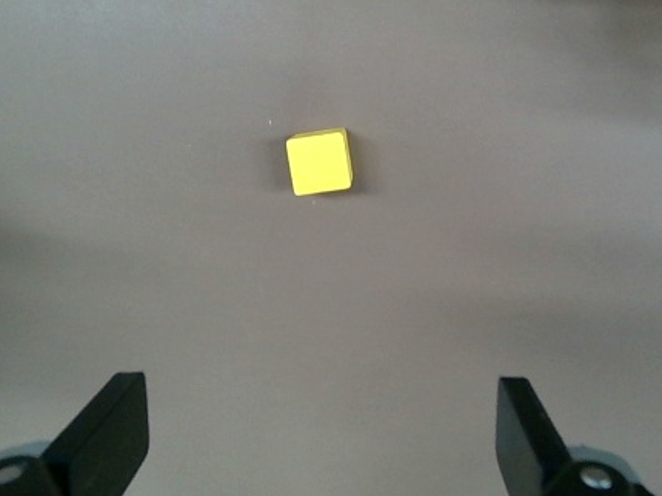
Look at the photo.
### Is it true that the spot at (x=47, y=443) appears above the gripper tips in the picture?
no

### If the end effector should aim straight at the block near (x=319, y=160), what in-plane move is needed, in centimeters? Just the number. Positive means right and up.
-2.7, 3.1

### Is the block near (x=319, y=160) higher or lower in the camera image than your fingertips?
higher

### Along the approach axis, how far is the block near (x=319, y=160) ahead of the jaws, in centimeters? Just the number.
35.1

